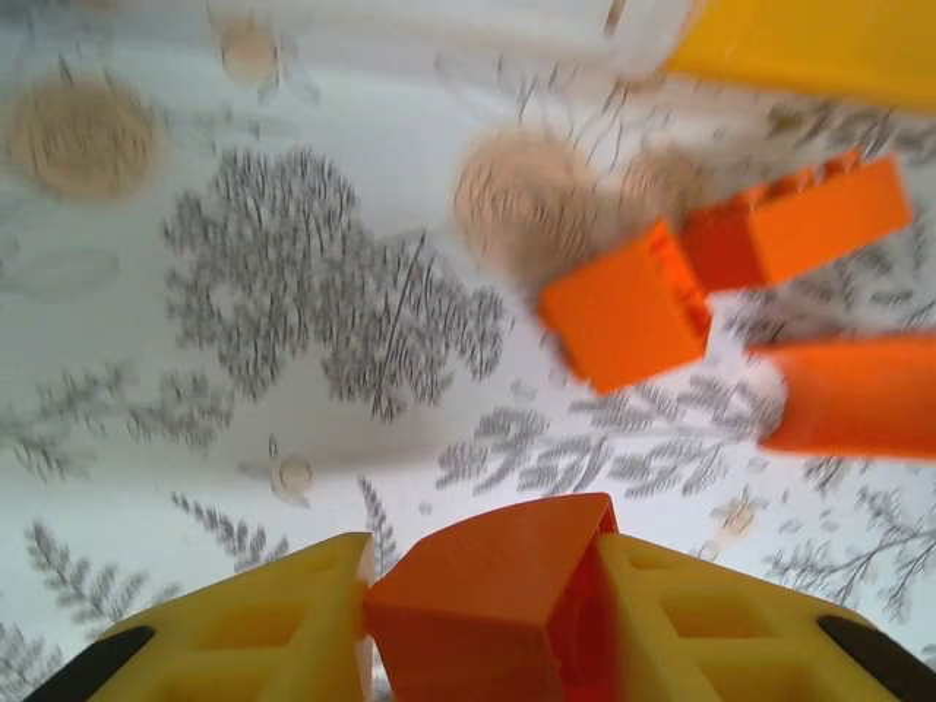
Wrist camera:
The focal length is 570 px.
1. If your gaze crosses the photo side to side and lands on the orange block at column 629, row 315 earlier than the orange lego at column 784, row 227, which edge is it heading toward, left or right?
Right
2. To pan the camera from the orange lego at column 784, row 227 toward the orange block at column 629, row 315, which way should it turn, left or right?
Left
